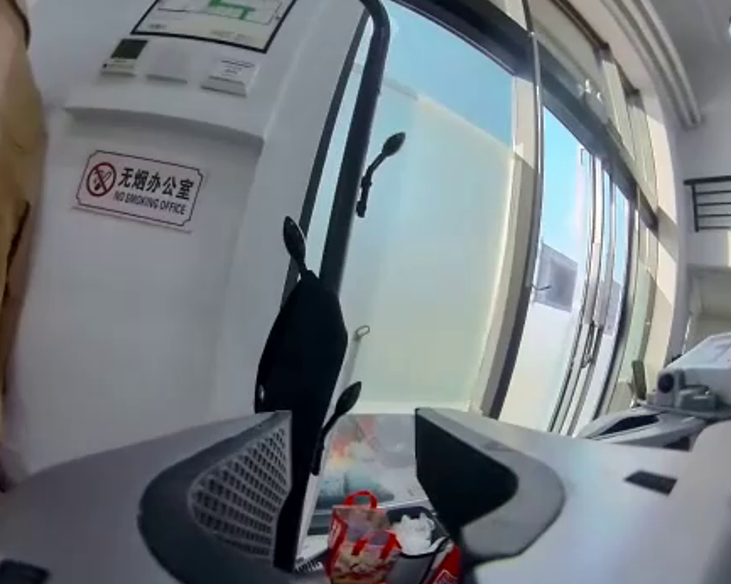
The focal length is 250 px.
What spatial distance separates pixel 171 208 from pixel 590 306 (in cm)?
195.2

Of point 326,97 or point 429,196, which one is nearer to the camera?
point 326,97

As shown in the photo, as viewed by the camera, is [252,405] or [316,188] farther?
[316,188]

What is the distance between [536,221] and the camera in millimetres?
978

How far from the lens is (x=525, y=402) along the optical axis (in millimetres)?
1199

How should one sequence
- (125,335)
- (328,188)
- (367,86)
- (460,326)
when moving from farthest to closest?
1. (460,326)
2. (328,188)
3. (125,335)
4. (367,86)

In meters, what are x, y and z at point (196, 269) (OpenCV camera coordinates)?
(-0.293, -0.039, 0.393)

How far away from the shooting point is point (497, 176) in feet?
3.401

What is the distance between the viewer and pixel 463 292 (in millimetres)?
1014

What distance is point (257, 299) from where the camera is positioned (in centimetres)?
40.3

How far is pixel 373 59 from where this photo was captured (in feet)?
0.800

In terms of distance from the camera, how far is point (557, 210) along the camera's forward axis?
1.159 metres

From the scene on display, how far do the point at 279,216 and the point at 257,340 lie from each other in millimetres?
212

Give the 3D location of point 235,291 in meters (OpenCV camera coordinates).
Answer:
(-0.213, -0.001, 0.390)

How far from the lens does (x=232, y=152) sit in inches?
15.48

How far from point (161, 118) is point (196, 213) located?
18.6cm

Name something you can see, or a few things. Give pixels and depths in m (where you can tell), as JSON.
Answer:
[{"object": "coat rack", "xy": [351, 147], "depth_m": 0.243}, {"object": "black bag", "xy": [308, 356]}]

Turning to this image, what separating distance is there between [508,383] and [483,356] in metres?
0.184
